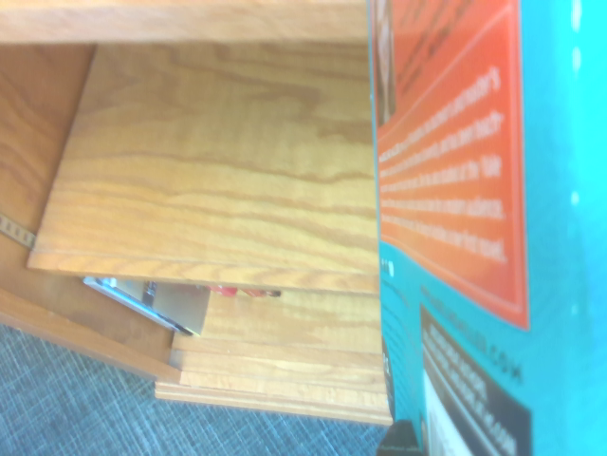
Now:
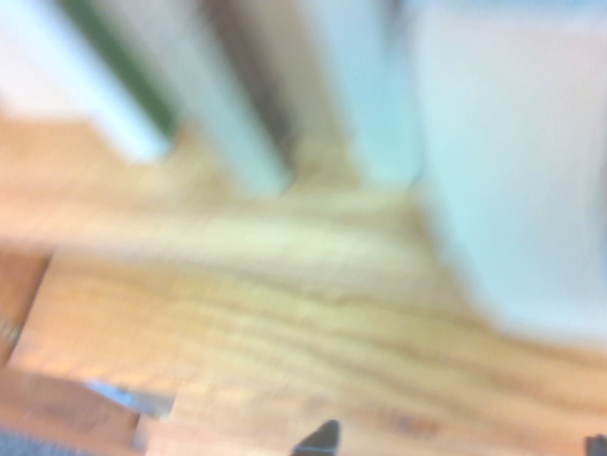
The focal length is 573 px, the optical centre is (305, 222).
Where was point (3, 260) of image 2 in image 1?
[10, 167]
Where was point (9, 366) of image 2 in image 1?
[29, 265]
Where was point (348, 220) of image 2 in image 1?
out of view
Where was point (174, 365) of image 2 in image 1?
[179, 251]
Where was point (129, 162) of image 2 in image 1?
out of view
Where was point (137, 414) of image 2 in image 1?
[170, 331]
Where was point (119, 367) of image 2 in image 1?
[129, 258]
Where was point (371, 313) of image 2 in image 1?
[364, 186]
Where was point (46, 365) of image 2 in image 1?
[62, 262]
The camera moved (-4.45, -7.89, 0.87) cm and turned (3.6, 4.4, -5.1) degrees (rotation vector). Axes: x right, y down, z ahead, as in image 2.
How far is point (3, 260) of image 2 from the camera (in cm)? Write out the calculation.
In image 1: (10, 167)
Lens distortion: small
Without the rotation = (10, 167) rotated by (-3.6, -4.4, 5.1) degrees = (-41, 173)
Parallax in y = 173 - 260 = -87 px
Pixels from centre = 173 - 222 = -49 px
Depth = (focal length * move down - pixels from centre * move ahead) / parallax = (573 * (-7.89) - (-49) * 0.87) / (-87) = (-4520.97 - (-42.63)) / (-87) = -4478.34 / (-87) = 51.5 cm
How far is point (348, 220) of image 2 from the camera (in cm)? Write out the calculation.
In image 1: out of view, so can't triangulate
Depth by eye ~ 19.5 cm
